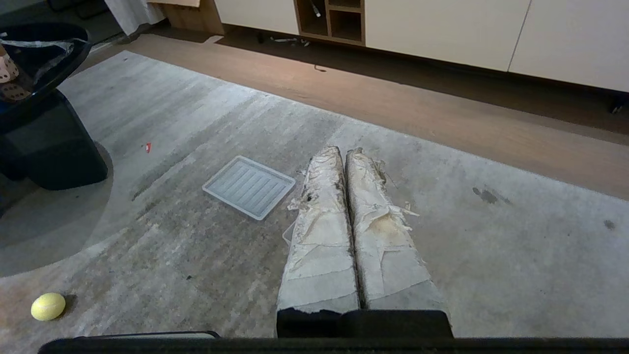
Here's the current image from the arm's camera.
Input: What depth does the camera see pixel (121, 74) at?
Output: about 1.798 m
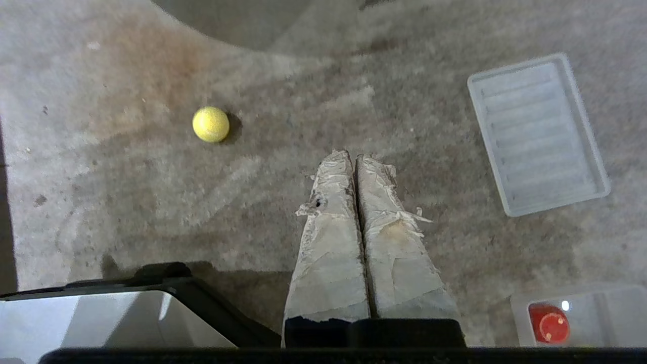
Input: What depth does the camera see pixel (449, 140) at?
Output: about 0.609 m
